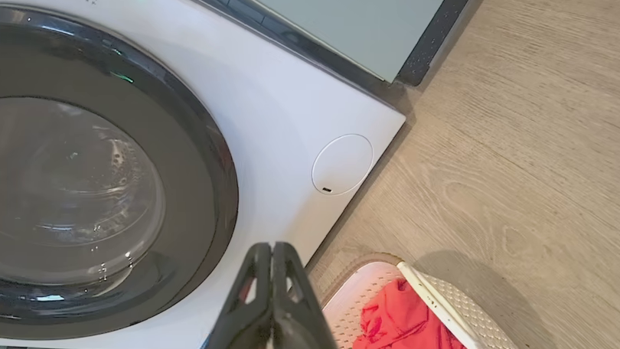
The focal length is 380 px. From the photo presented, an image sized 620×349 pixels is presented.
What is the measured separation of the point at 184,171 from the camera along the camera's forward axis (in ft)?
1.579

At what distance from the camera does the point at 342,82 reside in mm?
548

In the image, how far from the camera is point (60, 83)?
0.374 meters

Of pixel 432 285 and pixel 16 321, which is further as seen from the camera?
pixel 16 321

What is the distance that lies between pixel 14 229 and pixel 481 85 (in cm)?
69.7

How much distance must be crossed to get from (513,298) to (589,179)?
0.511 ft

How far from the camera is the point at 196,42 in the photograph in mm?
435

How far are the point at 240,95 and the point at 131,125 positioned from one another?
14.2cm

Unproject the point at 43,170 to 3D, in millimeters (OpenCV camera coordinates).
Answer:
(-347, -6, 454)

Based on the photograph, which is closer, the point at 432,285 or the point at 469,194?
the point at 432,285

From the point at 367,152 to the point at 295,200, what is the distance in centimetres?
14.1

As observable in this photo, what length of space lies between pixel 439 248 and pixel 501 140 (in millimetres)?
168

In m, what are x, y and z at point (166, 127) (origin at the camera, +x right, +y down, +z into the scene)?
(-0.172, -0.057, 0.438)

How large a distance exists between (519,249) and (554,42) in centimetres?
26.8

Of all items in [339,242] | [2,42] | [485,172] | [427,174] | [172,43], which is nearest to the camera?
[2,42]

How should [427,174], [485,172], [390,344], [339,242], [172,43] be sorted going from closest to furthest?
[172,43] < [390,344] < [485,172] < [427,174] < [339,242]

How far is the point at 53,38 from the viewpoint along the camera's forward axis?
0.341m

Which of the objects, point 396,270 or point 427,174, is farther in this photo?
point 427,174

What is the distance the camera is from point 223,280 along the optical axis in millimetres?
649

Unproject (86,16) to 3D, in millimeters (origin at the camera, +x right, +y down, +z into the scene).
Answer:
(-232, -166, 374)

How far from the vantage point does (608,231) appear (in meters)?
0.411

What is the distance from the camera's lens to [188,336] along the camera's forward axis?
699mm

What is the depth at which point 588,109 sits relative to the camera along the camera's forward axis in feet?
1.512
